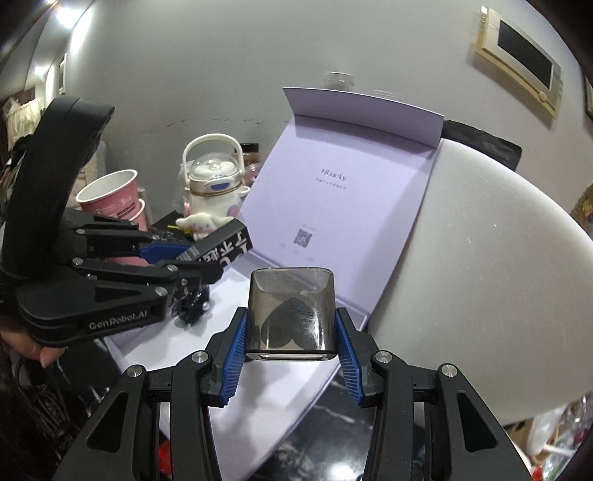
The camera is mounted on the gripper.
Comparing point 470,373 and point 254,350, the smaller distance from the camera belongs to point 254,350.
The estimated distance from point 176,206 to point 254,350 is 0.36 m.
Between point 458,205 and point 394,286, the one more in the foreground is point 458,205.
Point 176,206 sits 0.37 m from the camera.
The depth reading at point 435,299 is 0.16 m.
